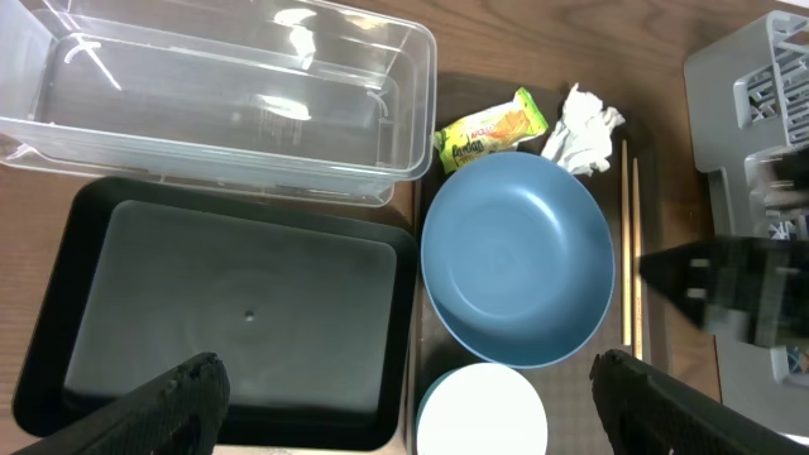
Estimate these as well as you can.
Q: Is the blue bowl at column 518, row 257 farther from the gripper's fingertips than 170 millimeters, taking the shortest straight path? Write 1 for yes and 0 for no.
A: 1
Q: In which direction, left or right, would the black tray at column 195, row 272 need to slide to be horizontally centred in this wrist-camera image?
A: right
